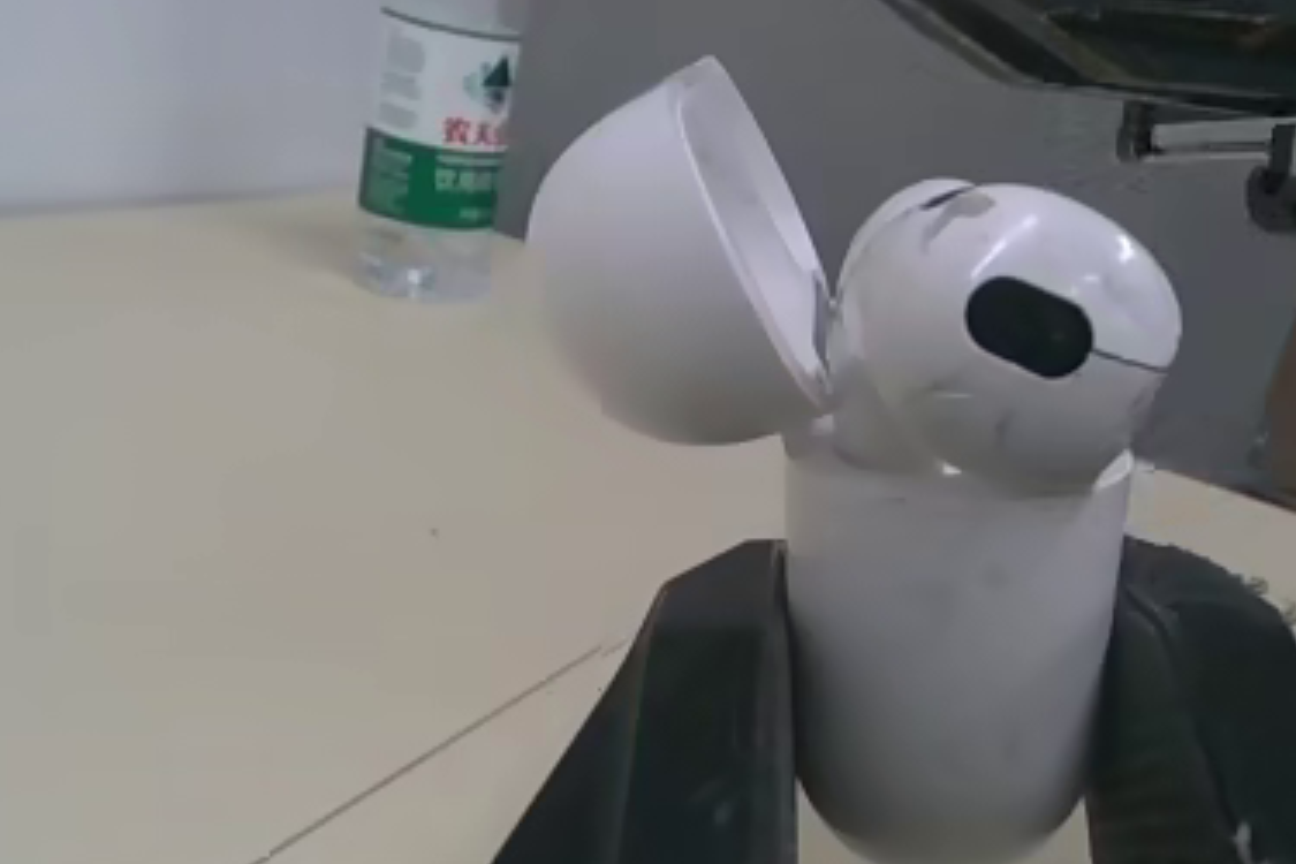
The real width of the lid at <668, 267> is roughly 1.6 centimeters.
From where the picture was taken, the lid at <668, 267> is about 7.4 centimeters away.
